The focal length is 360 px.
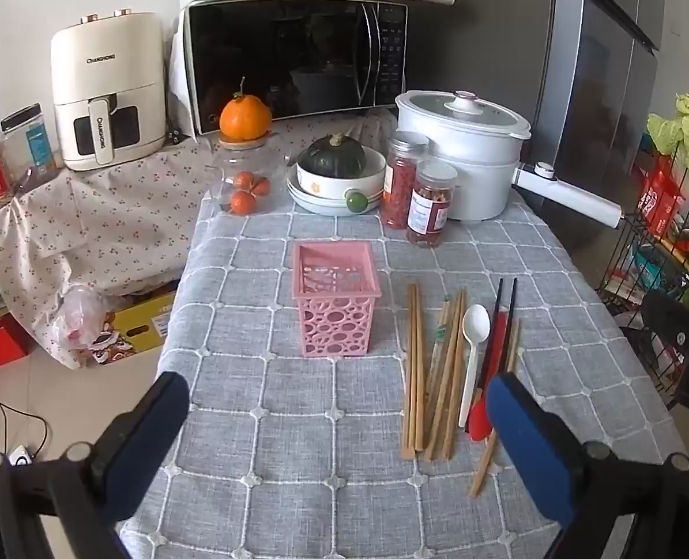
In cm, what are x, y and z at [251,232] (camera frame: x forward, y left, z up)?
(52.2, 14.1, 7.1)

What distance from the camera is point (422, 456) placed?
0.281m

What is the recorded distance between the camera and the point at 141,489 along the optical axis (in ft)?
0.223

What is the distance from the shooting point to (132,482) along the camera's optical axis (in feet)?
0.213

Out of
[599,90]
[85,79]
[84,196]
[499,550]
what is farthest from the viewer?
[599,90]

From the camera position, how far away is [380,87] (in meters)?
0.662

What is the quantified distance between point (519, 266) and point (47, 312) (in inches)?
36.04

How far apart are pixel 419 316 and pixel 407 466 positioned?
18.0 centimetres

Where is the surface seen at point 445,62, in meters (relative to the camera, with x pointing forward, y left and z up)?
(0.745, -0.257, 0.544)

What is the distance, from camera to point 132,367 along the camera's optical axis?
2.200 ft

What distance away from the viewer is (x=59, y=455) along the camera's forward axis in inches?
18.86

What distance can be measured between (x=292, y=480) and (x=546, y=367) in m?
0.297

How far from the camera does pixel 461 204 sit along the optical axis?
1.743 feet

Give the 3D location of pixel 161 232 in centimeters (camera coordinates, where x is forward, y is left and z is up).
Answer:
(64.3, 36.7, 9.4)

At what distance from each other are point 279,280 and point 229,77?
1.204ft

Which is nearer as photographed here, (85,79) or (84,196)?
(85,79)

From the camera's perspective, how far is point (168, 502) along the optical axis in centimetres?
22.8

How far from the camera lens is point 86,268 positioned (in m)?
0.561

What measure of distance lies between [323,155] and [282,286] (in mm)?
226

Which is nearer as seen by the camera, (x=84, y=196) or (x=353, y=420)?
(x=353, y=420)

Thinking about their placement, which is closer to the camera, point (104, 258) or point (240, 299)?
point (240, 299)

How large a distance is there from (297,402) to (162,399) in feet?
0.820

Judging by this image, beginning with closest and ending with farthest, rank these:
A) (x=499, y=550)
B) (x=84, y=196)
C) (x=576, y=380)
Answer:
(x=499, y=550) → (x=576, y=380) → (x=84, y=196)
